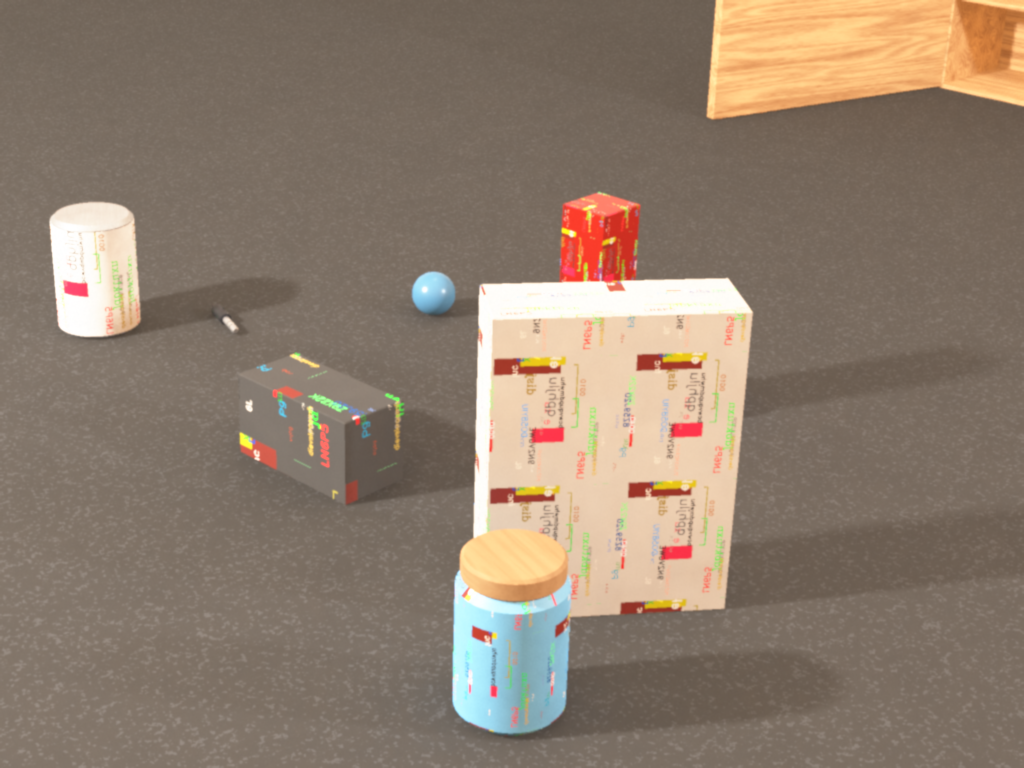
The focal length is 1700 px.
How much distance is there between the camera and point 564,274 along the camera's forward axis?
1.368m

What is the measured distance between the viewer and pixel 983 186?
2.070 meters

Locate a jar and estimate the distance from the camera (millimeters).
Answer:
(511,631), 988 millimeters

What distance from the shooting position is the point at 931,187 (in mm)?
2060

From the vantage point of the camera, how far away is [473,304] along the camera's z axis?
1.665 m

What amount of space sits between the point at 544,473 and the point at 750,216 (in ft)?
2.987

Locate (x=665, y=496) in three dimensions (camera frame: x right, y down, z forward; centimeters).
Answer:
(10.1, 7.4, 112.0)

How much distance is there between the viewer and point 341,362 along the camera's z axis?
1526mm

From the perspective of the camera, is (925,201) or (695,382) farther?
(925,201)

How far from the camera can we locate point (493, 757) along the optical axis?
39.57 inches

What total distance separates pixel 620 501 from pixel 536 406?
0.303 ft

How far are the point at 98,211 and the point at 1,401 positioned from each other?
0.706 ft

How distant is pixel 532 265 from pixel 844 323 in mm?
332

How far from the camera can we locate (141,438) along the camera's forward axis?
1.375 metres

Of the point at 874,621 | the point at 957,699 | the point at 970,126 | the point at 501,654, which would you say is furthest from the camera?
the point at 970,126

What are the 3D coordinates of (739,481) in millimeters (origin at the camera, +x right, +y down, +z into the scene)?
(180, 77, 1338)

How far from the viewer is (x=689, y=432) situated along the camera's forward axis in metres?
1.102

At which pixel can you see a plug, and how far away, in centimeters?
[224, 317], 159.3 centimeters

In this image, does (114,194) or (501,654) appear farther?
(114,194)
